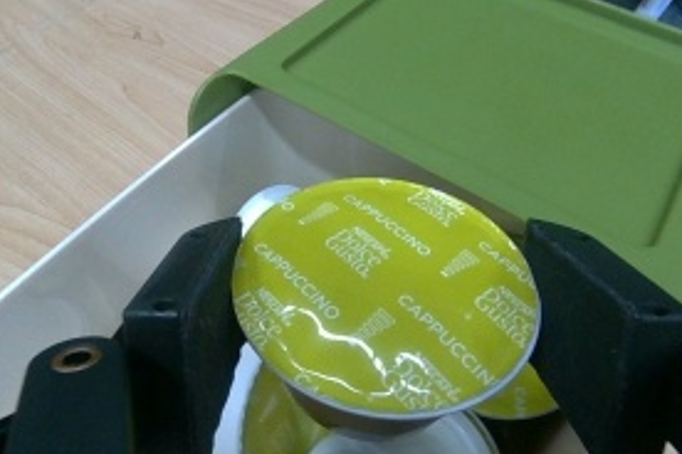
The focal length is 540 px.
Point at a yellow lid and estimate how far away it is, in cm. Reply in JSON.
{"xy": [389, 302], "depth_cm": 7.9}
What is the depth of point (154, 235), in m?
0.164
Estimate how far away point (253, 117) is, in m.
0.178
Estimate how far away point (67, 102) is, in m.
0.341
